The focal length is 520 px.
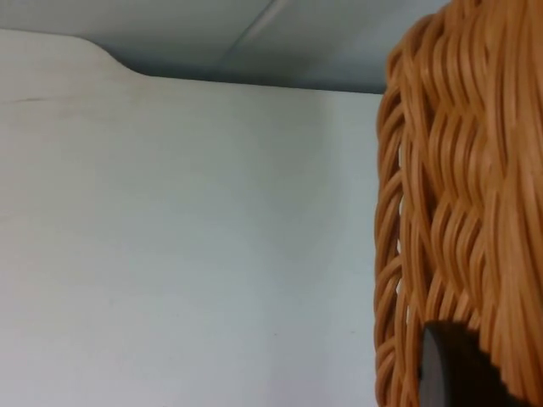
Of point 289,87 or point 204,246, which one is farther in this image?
point 289,87

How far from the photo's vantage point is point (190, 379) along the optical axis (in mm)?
433

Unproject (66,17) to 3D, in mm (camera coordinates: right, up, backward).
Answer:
(-172, 162, -434)

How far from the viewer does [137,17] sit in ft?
1.505

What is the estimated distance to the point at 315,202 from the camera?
52.7 cm

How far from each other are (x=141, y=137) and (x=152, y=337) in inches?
6.65

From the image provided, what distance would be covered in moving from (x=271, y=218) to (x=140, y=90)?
6.52 inches

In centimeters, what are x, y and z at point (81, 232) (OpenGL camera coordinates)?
(-15.2, -1.6, -41.3)

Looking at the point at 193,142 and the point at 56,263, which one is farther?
the point at 193,142

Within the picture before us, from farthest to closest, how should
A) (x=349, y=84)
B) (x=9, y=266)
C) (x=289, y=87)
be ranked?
(x=349, y=84) > (x=289, y=87) > (x=9, y=266)

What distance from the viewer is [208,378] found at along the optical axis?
440 mm

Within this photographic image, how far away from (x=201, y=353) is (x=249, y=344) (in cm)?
4.5

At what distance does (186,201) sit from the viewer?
0.460m

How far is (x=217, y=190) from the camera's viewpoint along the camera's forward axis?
476 millimetres

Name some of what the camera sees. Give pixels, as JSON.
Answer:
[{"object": "basket", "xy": [462, 195]}]

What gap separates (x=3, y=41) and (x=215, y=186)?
0.204 m

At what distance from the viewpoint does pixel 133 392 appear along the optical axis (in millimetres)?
409

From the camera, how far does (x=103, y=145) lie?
43.5 centimetres
